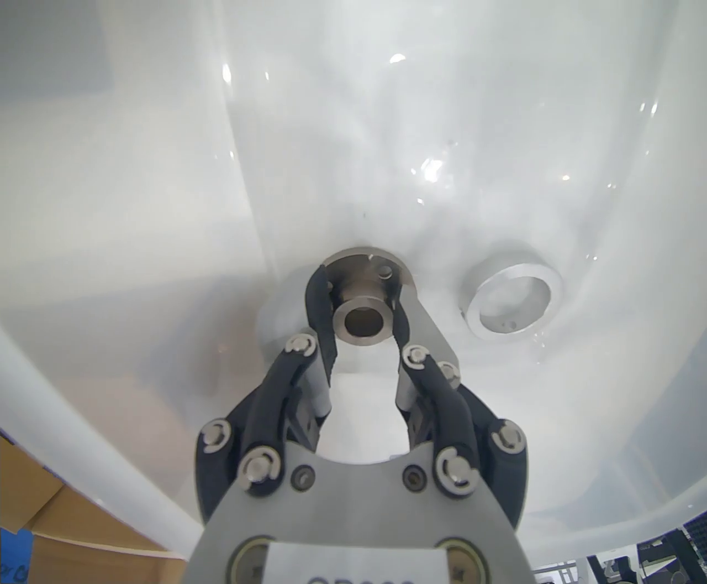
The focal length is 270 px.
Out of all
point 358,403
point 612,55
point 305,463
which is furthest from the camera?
point 358,403

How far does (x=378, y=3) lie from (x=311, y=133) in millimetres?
47

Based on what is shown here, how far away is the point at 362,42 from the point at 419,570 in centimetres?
14.5

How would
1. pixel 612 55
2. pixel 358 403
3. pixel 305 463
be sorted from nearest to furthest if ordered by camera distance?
pixel 305 463
pixel 612 55
pixel 358 403

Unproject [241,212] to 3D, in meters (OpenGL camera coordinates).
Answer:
(-0.049, 0.036, -0.118)

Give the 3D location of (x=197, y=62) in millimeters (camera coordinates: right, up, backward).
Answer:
(-54, 82, -88)

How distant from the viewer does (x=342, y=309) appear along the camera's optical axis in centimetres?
12.8

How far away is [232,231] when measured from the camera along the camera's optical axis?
0.121m

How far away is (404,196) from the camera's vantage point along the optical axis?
0.118 m

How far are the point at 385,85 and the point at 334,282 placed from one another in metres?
0.083

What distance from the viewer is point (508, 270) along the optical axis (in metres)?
0.129

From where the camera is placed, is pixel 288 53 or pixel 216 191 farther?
pixel 216 191

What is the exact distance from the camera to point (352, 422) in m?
0.217

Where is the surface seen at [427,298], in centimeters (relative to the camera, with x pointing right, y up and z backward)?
(4.4, -0.3, -15.0)

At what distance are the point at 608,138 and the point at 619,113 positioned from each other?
1.1 centimetres

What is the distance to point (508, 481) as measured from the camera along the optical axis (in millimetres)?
62

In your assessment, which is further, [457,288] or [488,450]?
[457,288]

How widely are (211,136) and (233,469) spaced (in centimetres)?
11.6

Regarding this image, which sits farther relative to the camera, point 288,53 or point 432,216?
point 432,216

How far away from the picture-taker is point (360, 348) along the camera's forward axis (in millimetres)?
166

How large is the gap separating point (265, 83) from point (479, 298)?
134mm

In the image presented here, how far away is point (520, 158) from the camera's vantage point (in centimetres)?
11.0

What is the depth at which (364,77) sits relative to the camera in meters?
0.093
